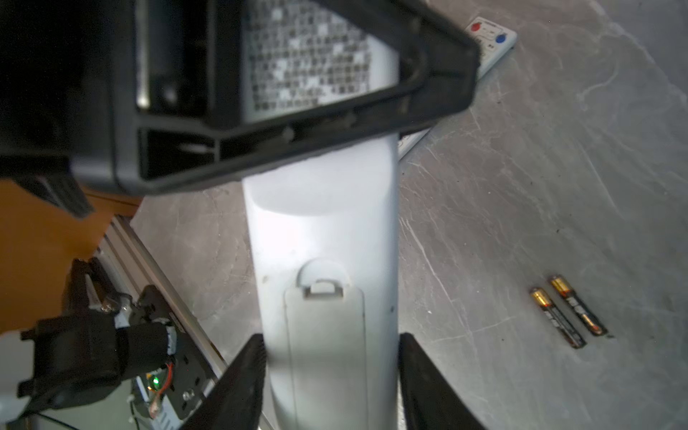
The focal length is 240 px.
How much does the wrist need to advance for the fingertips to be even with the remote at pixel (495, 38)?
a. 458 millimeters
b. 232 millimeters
b
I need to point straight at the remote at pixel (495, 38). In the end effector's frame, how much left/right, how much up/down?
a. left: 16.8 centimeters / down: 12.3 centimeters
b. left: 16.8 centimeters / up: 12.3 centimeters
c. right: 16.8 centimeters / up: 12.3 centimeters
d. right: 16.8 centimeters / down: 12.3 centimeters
c
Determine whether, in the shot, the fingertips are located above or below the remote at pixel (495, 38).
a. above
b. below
b
